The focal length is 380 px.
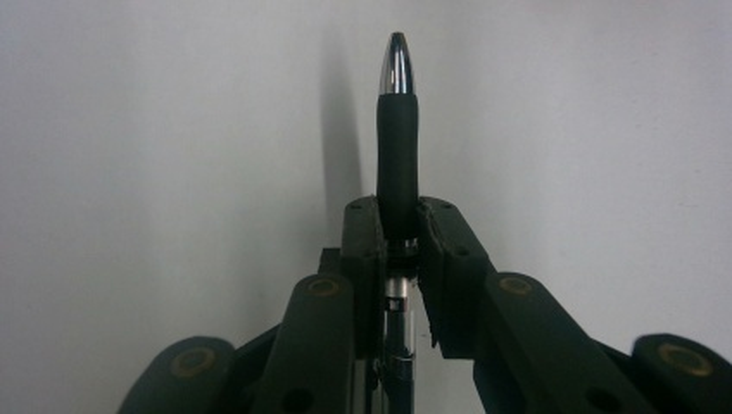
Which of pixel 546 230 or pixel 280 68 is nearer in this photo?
pixel 280 68

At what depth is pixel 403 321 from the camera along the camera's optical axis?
0.094 m

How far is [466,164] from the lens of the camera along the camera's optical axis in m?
0.133

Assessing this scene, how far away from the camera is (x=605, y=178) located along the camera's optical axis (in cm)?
14.8

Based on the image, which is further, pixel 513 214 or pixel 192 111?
pixel 513 214

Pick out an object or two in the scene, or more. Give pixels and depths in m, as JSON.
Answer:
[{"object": "pen", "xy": [396, 156], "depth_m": 0.095}]

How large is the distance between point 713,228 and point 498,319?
0.167 m

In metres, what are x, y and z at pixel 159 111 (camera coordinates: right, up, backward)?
(-0.059, 0.027, -0.107)

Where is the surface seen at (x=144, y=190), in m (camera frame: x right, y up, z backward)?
(-0.063, 0.005, -0.107)

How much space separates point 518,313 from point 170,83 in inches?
4.25

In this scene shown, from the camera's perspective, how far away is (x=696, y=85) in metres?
0.159

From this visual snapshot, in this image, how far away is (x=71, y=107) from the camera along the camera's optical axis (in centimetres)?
10.2

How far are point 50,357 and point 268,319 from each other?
0.059 metres

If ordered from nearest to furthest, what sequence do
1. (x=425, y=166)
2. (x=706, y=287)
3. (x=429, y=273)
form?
(x=429, y=273)
(x=425, y=166)
(x=706, y=287)

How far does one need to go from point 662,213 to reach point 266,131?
0.162m

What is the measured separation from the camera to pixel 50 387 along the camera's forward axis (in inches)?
4.06

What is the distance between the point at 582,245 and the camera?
0.482 ft

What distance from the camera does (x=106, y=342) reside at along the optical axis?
0.348 ft
